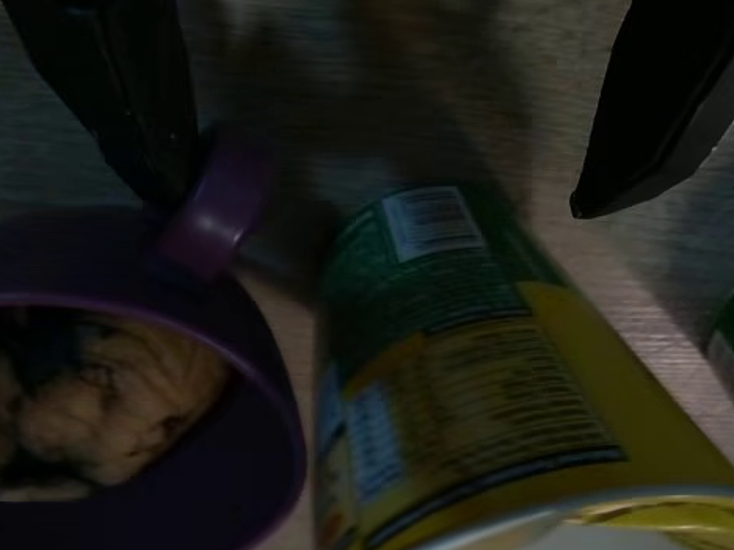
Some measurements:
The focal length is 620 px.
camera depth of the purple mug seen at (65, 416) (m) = 0.140
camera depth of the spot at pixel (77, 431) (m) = 0.141
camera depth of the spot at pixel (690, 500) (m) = 0.080
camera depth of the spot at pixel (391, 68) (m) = 0.148
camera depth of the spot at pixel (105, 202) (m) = 0.162
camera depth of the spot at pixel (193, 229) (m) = 0.104
